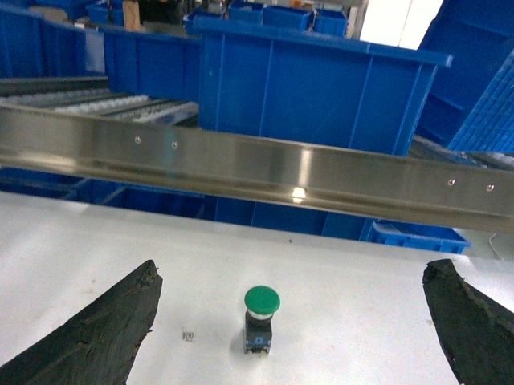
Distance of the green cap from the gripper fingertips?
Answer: about 0.257 m
